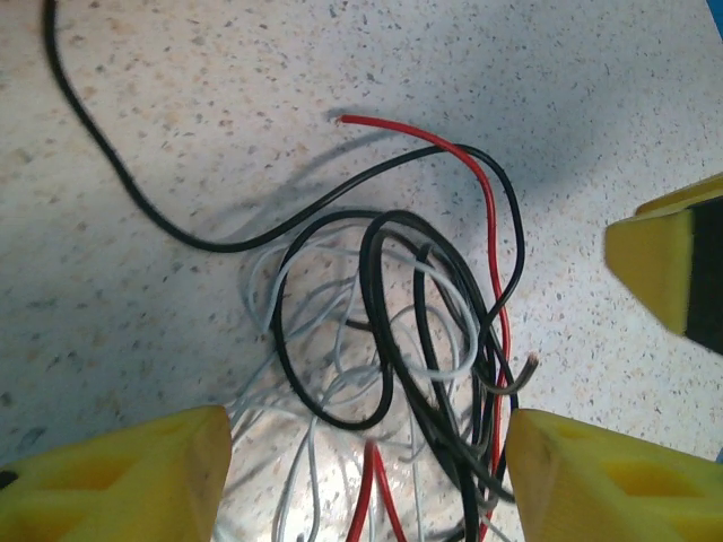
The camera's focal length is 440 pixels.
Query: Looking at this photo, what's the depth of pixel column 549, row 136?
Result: 24.7 centimeters
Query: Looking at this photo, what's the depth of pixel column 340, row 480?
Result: 15.6 centimeters
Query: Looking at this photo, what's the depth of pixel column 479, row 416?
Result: 18.8 centimeters
